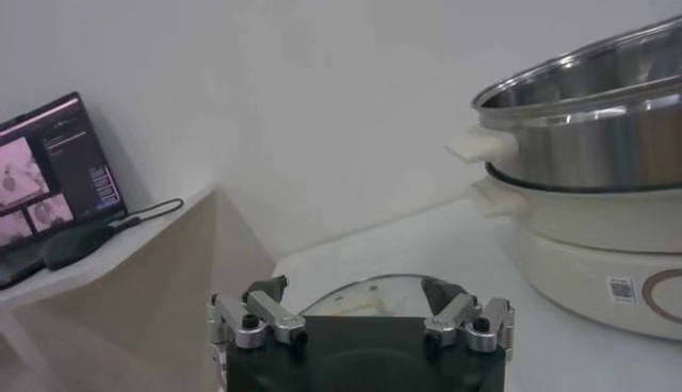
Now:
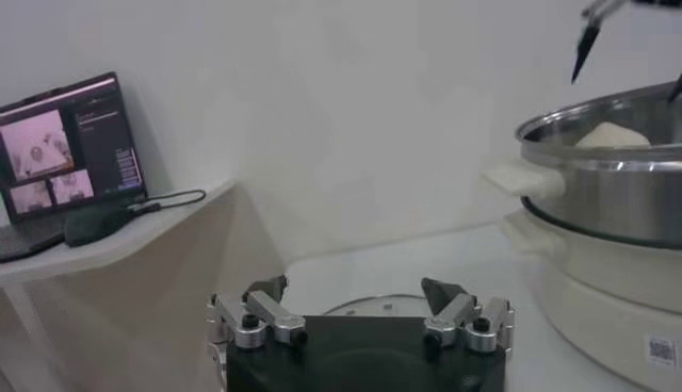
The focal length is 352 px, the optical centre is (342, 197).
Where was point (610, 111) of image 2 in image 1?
[560, 71]
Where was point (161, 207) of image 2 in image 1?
[141, 220]
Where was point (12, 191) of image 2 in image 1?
out of view
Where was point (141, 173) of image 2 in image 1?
[118, 189]
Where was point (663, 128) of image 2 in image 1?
[612, 81]
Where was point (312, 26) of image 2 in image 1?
[269, 22]
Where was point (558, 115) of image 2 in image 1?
[513, 81]
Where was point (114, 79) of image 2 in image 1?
[77, 99]
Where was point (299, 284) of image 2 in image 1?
[289, 279]
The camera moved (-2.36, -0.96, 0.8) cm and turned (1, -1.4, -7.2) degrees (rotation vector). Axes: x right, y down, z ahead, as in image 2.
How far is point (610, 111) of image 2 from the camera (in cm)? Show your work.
In image 1: (560, 71)
Lens distortion: small
Corrected for the turn = (560, 71) rotated by (-1, 1.4, 7.2) degrees = (585, 105)
Shift in x = 585 − 610 = -25 px
Pixels from centre = 585 − 342 = 243 px
Depth = (focal length × move right − pixels from centre × move ahead) ÷ shift = (352 × (-2.36) − 243 × 0.8) ÷ (-25) = (-830.72 − 194.4) ÷ (-25) = -1025.12 ÷ (-25) = 41.0 cm
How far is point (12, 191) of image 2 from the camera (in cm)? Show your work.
In image 1: out of view, so can't triangulate
Depth by eye ≈ 74.4 cm
